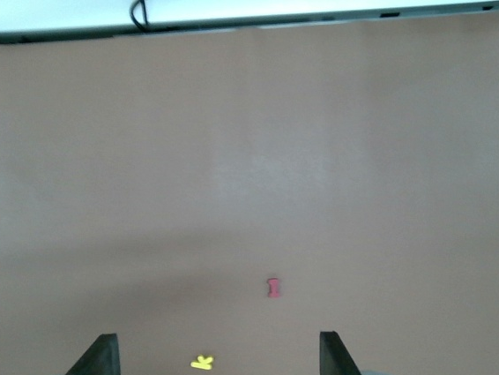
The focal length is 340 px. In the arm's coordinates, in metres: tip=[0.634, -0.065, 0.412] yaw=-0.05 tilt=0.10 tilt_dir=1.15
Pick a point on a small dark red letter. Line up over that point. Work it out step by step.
Small dark red letter: at (274, 287)
Going straight down, the gripper lands at: (224, 243)
Error right in the image ≈ 0.084 m
Error up in the image ≈ -0.077 m
Image right, in the arm's axes = (cos(yaw), sin(yaw)) = (cos(-0.05), sin(-0.05)) = (0.999, -0.050)
Image up, in the arm's axes = (-sin(yaw), cos(yaw)) = (0.050, 0.999)
Move = error right × image right + error up × image up = 0.084 × (0.999, -0.050) + (-0.077) × (0.050, 0.999) = (0.080, -0.081) m
New position = tip + move = (0.634, -0.065) + (0.080, -0.081) = (0.714, -0.146) m
Length of the move = √(0.080² + (-0.081)²) = 0.114 m
Lined up to begin with (within 0.02 m)? 0.114 ≥ 0.02, so no
